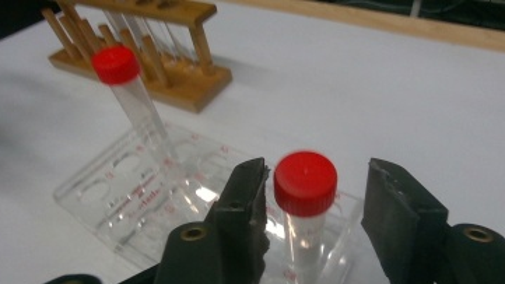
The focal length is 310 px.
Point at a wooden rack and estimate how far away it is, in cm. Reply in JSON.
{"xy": [185, 80], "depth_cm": 33.2}
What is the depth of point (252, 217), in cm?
7.4
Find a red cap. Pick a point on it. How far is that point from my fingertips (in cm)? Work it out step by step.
Where the fingertips would meet: pixel (310, 185), depth ≈ 11.2 cm
Red cap: pixel (115, 60), depth ≈ 15.0 cm
Ahead = object depth − fingertip depth = 15.0 − 11.2 = 3.8 cm
Right of the fingertips ≈ -9.4 cm
Down from the fingertips ≈ -6.0 cm
Straight-line distance = √(ahead² + right² + down²) = √(3.8² + (-9.4)² + (-6.0)²) = 11.8 cm
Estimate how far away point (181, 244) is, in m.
0.07
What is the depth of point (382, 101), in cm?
31.4
